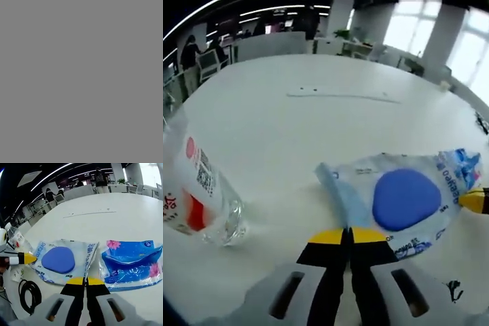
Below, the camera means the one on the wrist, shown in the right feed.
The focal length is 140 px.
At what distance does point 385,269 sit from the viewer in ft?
0.17

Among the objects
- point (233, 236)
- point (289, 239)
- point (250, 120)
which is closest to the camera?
point (233, 236)

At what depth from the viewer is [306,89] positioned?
1.026 feet

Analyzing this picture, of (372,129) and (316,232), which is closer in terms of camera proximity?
(316,232)

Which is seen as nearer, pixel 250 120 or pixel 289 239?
pixel 289 239

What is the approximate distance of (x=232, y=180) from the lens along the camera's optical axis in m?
0.15

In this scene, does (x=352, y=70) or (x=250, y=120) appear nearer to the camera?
(x=250, y=120)

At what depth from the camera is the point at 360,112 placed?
270mm

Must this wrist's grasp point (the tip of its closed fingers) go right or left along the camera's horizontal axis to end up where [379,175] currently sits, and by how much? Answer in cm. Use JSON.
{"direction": "right", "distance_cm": 5.2}

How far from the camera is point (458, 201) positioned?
14.3 centimetres

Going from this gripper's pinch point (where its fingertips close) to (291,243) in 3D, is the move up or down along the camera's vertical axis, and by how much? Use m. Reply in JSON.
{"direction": "down", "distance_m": 0.021}

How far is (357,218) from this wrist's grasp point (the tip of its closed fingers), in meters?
0.02

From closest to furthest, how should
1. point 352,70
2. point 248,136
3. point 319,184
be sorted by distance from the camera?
point 319,184, point 248,136, point 352,70

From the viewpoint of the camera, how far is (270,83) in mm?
332

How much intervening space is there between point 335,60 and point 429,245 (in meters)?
0.77

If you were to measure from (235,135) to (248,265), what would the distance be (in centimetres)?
18.9

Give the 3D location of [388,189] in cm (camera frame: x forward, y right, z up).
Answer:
(15.0, 7.0, -3.0)

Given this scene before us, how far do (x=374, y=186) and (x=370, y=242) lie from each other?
81 mm

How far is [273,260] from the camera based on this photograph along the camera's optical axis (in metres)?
0.11

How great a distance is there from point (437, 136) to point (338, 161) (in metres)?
0.27

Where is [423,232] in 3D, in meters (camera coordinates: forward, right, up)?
(0.123, 0.109, -0.080)

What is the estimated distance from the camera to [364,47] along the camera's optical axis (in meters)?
2.15

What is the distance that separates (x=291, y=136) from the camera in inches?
8.14

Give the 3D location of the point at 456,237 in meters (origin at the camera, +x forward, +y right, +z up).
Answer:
(0.121, 0.184, -0.108)

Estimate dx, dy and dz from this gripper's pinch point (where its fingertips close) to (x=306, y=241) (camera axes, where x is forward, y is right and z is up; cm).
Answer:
(0.0, -3.3, -2.0)

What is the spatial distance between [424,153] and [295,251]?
25.1 centimetres

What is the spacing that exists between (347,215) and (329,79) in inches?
15.29
